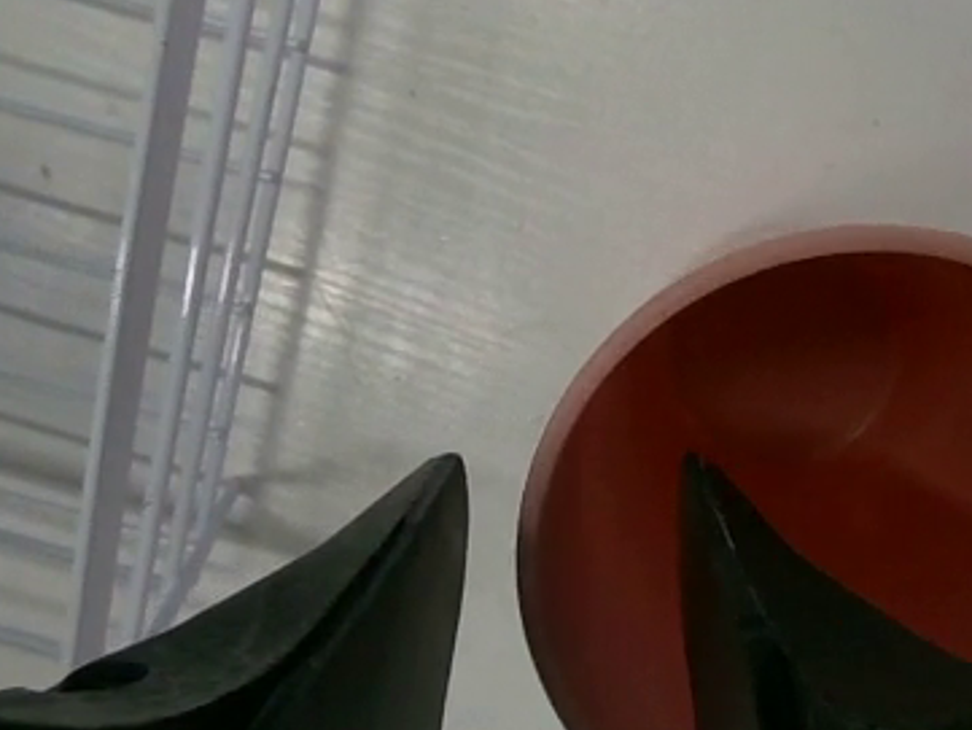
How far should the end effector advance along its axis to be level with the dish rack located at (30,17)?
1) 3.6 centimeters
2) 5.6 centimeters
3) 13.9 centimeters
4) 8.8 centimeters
3
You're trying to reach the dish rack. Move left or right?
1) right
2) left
2
